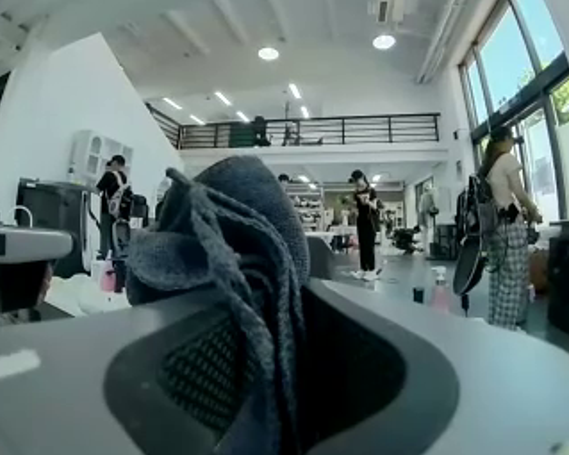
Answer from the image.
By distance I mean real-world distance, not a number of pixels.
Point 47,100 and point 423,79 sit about 8.063 metres from each other.
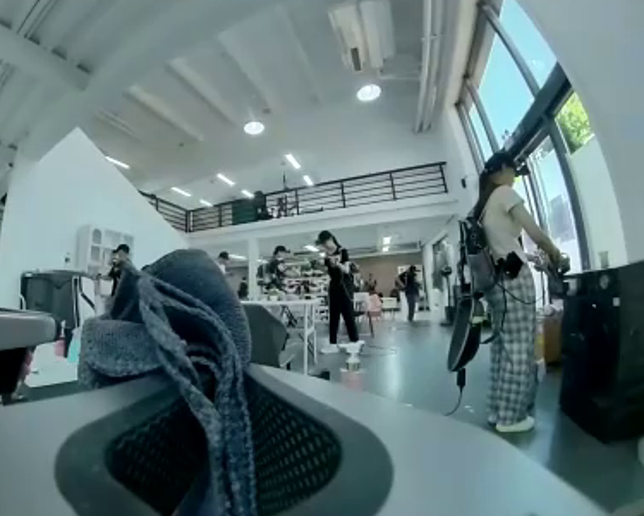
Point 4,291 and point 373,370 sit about 4.214 metres from each other.
